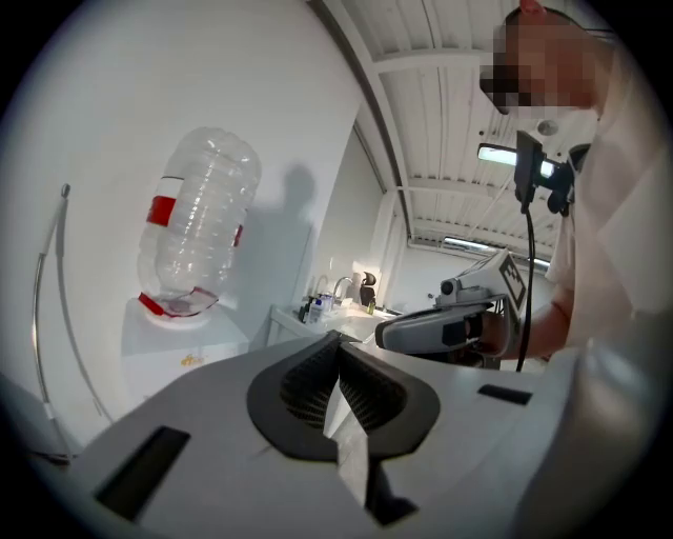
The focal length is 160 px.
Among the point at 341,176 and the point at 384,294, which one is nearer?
the point at 341,176

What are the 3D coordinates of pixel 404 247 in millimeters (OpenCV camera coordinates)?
(2010, -533, 4505)

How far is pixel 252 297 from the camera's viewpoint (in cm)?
68.0

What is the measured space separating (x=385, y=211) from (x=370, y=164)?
87.5cm

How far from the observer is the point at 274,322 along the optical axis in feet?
2.51

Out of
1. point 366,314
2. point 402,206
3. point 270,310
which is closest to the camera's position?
point 270,310

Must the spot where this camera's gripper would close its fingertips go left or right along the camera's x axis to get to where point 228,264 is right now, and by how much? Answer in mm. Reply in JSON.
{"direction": "left", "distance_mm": 301}

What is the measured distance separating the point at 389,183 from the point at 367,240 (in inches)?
42.21

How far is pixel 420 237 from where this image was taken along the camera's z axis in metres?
4.86

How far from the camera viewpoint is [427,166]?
2.07 meters

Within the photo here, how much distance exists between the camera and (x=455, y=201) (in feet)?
8.68

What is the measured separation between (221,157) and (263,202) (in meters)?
0.37

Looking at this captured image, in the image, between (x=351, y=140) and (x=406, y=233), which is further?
(x=406, y=233)

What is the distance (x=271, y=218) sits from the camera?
27.07 inches

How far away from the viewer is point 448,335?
0.362ft

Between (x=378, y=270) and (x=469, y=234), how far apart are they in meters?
3.02

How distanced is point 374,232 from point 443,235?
3043mm

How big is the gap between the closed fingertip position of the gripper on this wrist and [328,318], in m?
0.88

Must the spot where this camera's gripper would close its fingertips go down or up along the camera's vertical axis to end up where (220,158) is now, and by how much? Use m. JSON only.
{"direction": "up", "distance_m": 0.290}

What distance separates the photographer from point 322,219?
100.9 cm

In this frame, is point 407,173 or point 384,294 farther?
point 384,294

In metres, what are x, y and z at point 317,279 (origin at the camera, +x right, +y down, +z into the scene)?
(-0.181, 0.126, 1.435)

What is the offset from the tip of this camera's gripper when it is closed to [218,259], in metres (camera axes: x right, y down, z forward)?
(-0.301, -0.069, 0.229)

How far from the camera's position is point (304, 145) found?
72.6 cm

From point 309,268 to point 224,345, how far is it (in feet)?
2.35

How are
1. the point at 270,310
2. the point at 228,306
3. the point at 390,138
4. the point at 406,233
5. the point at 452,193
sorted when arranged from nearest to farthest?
the point at 228,306, the point at 270,310, the point at 390,138, the point at 452,193, the point at 406,233

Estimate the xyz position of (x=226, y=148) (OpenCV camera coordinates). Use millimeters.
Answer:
(-248, -263, 266)
